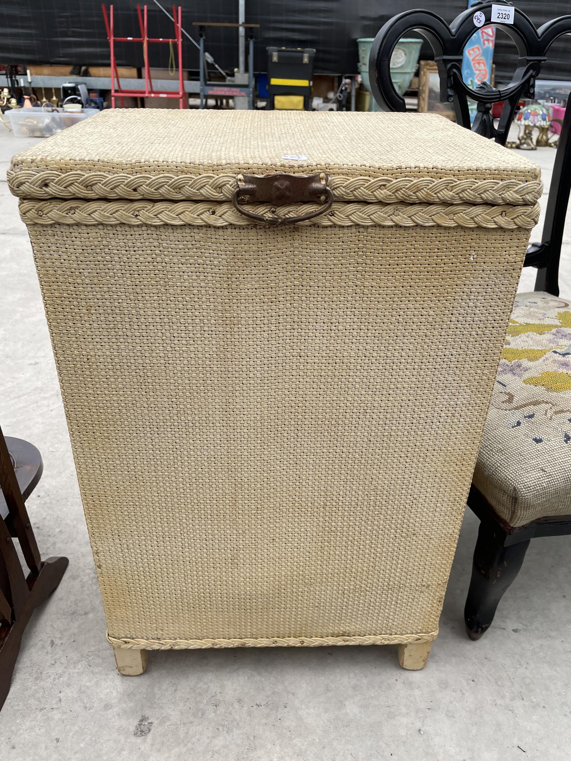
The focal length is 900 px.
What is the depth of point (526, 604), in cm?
125.7
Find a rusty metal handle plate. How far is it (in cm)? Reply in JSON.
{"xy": [282, 195], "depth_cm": 82.4}
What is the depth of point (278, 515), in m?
1.02
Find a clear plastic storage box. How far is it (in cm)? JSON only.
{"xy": [44, 121], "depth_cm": 445.1}
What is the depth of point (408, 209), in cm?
84.7
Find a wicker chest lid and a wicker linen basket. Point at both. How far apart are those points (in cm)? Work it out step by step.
Wicker chest lid: at (274, 148), depth ≈ 89.6 cm
Wicker linen basket: at (276, 361), depth ≈ 91.9 cm
Gap across the image ≈ 21.3 cm
Depth gap = 91.9 - 89.6 = 2.3 cm
Straight-line distance = sqrt(gap across the image^2 + depth gap^2) = sqrt(21.3^2 + 2.3^2) = 21.4 cm
